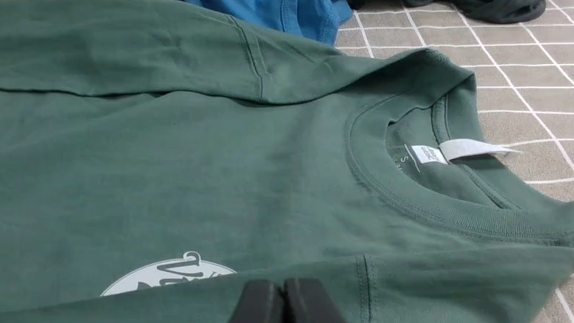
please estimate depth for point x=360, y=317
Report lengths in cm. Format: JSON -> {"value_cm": 31.9}
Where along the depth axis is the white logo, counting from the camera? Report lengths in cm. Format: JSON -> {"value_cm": 33.8}
